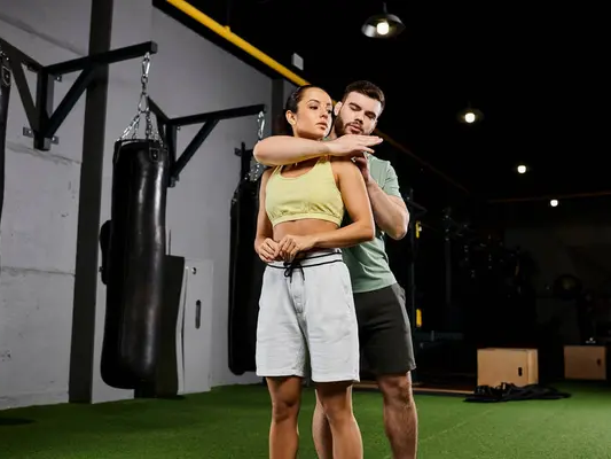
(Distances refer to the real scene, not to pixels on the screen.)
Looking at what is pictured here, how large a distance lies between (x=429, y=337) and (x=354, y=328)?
270 inches

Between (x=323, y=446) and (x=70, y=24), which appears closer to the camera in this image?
(x=323, y=446)

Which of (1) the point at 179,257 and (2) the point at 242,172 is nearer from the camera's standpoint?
(1) the point at 179,257

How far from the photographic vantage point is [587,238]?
12.7 meters

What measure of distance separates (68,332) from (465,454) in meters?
3.13

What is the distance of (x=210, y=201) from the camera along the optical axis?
6600 millimetres

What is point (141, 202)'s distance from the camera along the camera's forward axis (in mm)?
3568

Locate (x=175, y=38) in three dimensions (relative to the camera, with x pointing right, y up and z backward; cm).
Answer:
(-123, 181, -625)

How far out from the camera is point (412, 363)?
2035mm

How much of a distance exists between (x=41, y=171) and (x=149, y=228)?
5.32 ft

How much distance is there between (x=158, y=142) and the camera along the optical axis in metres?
3.75

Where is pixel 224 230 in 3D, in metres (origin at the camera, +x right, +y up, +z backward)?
(-0.84, -0.01, -6.81)

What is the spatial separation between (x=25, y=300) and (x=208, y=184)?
2.41m

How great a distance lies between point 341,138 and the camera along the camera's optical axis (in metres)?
1.84

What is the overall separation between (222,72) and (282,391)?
568 cm

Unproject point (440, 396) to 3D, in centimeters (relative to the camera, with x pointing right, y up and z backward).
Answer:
(120, -148, -582)

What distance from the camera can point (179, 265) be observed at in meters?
5.57

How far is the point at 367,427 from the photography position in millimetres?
3861

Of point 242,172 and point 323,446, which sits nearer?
point 323,446

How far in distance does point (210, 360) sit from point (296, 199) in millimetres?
4692

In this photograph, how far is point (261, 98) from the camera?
7570mm

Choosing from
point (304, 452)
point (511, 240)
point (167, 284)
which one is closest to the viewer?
point (304, 452)

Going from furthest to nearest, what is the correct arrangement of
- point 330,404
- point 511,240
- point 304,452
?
point 511,240, point 304,452, point 330,404
